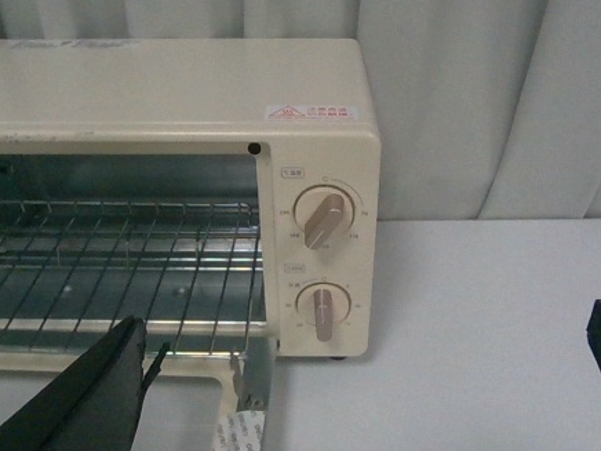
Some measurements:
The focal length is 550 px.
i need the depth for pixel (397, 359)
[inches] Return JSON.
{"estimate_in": 17.2}

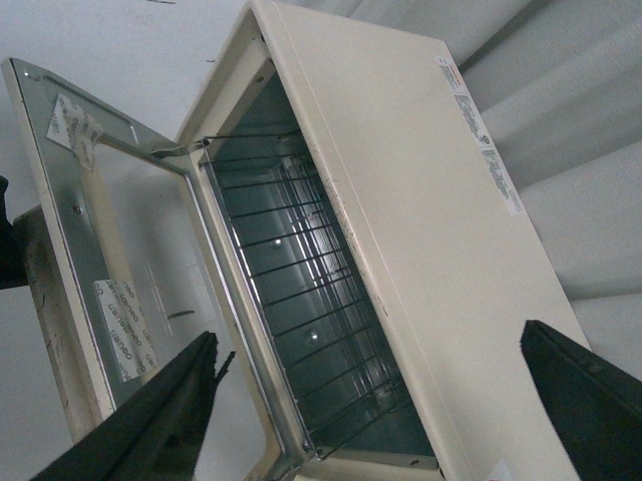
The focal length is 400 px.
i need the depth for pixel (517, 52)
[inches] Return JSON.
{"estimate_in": 13.0}

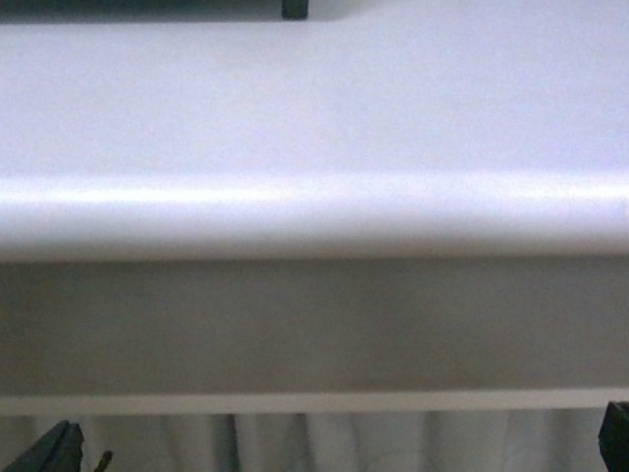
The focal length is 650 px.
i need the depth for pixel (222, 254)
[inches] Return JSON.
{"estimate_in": 8.3}

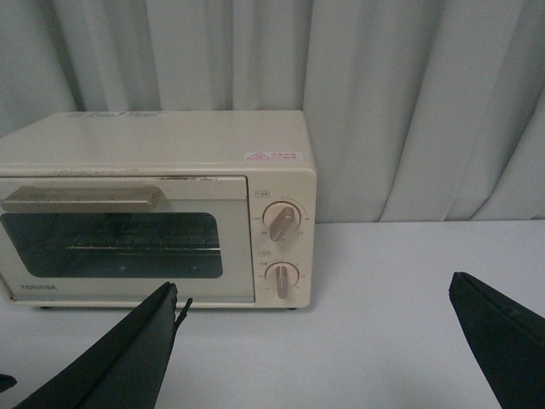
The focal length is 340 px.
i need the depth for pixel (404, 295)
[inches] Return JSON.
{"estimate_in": 17.8}

